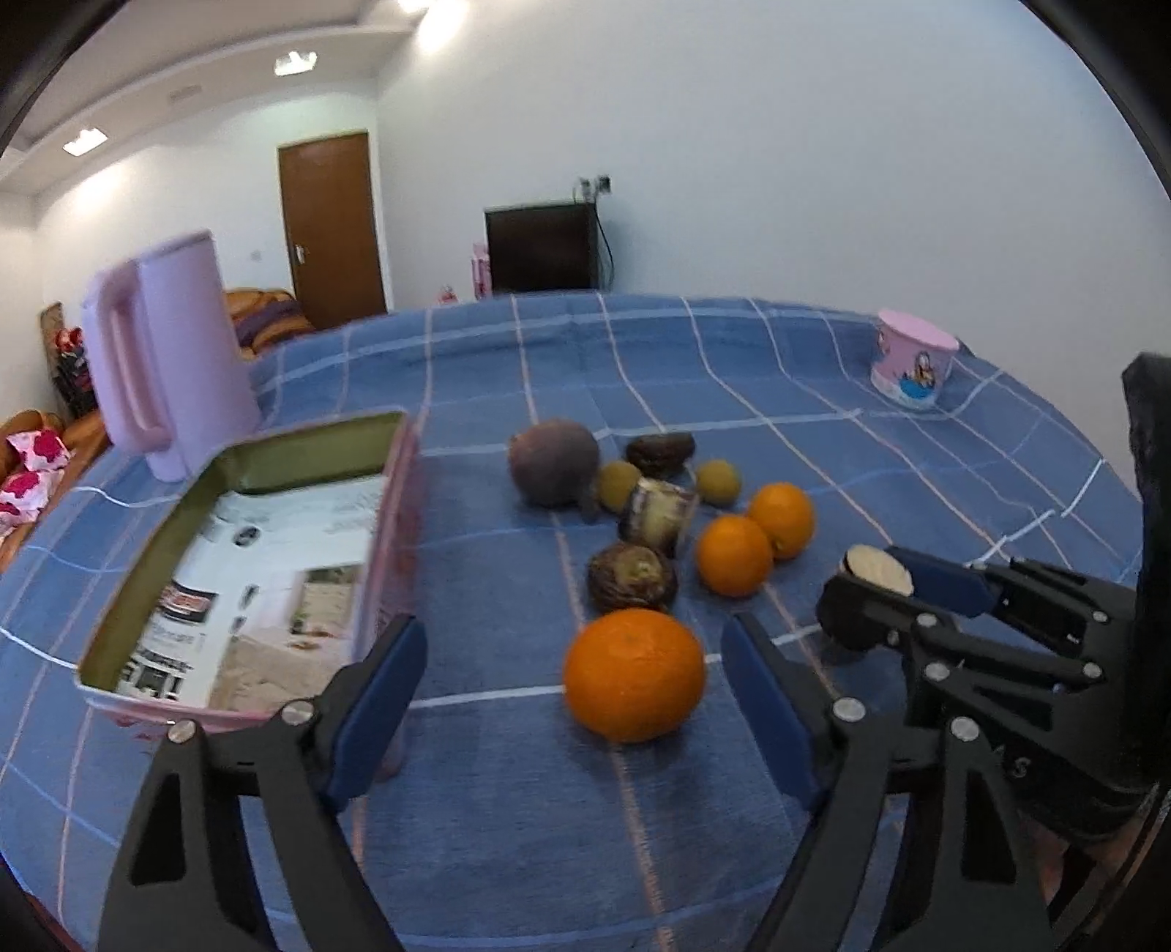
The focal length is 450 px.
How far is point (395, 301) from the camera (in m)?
3.76
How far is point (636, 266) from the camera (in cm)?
149.9
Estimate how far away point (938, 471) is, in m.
0.26
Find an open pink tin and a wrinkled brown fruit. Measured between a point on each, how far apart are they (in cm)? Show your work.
Open pink tin: pixel (396, 528), depth ≈ 18.2 cm
Wrinkled brown fruit: pixel (631, 577), depth ≈ 17.3 cm
Difference in the image plane ≈ 10.1 cm
Depth difference = 18.2 − 17.3 = 0.9 cm
Distance = √(difference in the image plane² + depth difference²) = √(10.1² + 0.9²) = 10.1 cm
